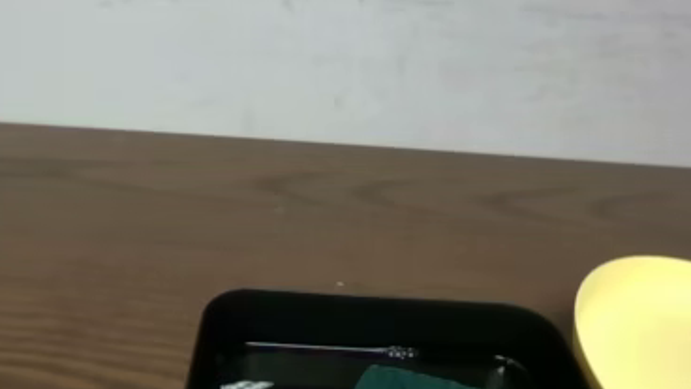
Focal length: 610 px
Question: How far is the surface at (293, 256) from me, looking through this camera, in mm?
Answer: Approx. 435 millimeters.

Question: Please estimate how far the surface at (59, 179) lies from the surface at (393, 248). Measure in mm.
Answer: Approx. 288 millimeters.

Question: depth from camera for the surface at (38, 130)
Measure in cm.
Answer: Approx. 58.7 centimeters.

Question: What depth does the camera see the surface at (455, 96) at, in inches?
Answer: Approx. 23.3 inches.

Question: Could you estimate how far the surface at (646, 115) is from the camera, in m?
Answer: Approx. 0.609 meters.

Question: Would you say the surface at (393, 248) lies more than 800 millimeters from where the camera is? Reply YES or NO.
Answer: NO.

